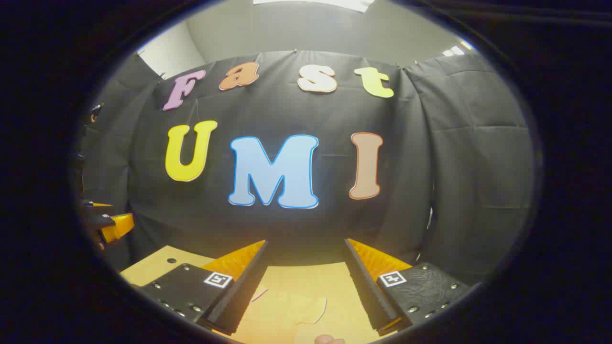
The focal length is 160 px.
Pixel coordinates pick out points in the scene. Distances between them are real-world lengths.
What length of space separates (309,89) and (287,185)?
1.951 feet

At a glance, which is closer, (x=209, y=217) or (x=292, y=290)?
(x=292, y=290)

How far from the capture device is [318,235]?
67.0cm

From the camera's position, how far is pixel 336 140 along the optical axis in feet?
2.304

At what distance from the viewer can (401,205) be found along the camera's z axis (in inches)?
25.86

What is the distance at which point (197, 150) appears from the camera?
640 mm

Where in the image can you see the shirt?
(296, 310)

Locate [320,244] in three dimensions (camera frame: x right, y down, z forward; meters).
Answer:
(0.064, 0.373, 0.669)

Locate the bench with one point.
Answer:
(153, 263)

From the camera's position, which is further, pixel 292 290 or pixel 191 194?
pixel 191 194

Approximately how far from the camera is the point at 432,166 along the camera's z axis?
61.3 cm

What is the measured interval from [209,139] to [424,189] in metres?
1.159

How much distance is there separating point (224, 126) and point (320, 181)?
0.582 meters

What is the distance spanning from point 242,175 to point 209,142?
11.09 inches

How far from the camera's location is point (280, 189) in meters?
0.673

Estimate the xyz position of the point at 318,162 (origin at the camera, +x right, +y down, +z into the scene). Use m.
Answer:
(0.052, -0.069, 0.690)

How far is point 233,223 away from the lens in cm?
64.8

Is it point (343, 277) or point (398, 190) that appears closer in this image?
point (343, 277)

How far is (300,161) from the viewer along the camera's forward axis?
683 mm
